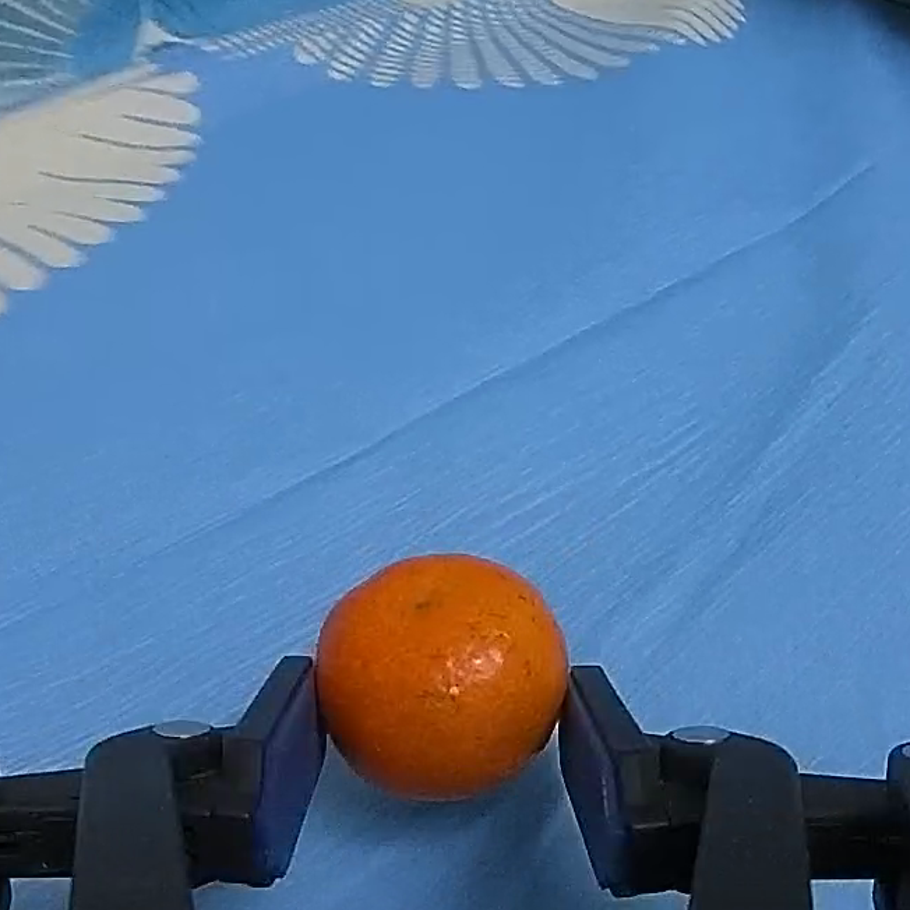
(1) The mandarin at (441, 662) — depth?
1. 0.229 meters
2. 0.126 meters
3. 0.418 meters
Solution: 2
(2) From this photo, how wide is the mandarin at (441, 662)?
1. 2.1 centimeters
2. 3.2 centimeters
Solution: 2
